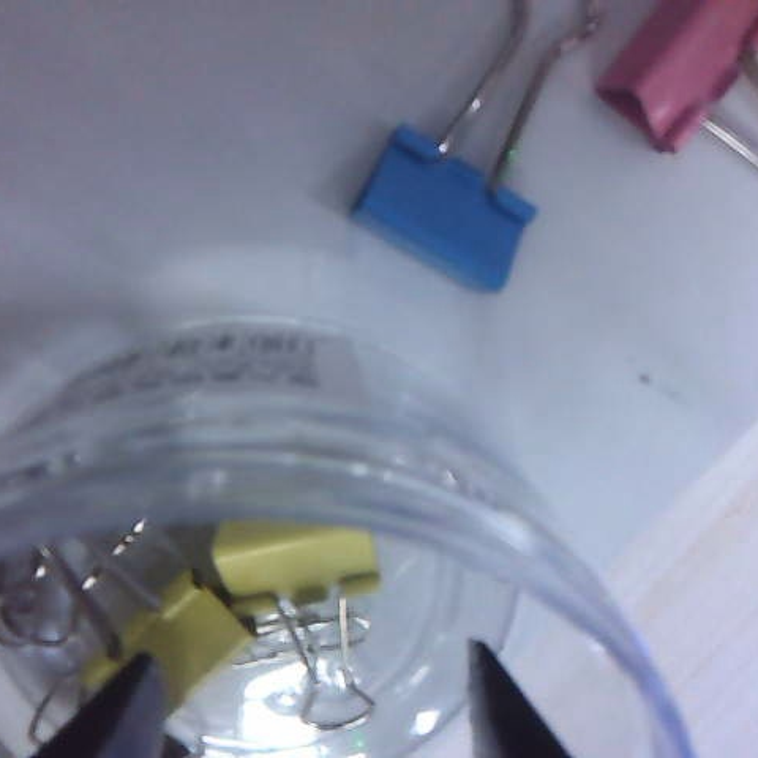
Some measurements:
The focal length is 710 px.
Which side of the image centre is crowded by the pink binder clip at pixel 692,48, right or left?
right

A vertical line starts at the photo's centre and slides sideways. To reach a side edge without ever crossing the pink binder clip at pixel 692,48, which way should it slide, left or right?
left

